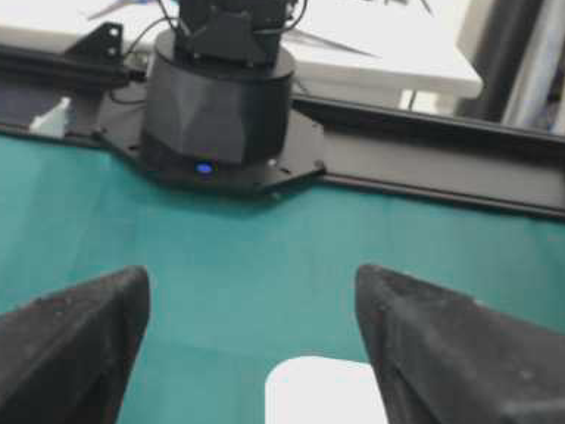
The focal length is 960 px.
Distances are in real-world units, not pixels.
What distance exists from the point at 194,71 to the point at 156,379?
0.31 metres

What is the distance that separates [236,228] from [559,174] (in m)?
0.39

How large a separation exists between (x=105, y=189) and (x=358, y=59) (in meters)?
0.66

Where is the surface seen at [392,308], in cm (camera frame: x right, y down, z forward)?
(1.5, 1.3, 13.2)

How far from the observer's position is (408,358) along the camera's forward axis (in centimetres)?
12.5

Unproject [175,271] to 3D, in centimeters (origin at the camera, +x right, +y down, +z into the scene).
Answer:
(-7.6, 4.2, 67.5)

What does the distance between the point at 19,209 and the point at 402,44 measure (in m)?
0.86

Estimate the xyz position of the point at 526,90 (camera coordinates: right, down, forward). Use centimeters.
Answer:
(83.3, -41.5, 331.9)

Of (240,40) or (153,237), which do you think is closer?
(153,237)

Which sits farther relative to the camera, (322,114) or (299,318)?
(322,114)

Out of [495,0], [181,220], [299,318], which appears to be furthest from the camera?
[495,0]

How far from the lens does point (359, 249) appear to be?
0.76 m

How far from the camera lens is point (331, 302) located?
0.68 metres

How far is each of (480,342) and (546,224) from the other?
0.79m

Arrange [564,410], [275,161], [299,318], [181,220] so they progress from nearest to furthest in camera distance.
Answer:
[564,410] → [299,318] → [181,220] → [275,161]

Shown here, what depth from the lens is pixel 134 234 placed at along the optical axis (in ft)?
2.32

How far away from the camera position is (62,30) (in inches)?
47.21

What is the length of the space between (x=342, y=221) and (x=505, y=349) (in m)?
0.69

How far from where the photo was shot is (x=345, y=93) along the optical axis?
1.35 m

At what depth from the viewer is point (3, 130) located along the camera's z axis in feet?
2.65

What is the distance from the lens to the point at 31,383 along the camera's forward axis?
0.10 metres

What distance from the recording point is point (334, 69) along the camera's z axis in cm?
131.0

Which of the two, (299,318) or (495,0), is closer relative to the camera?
(299,318)
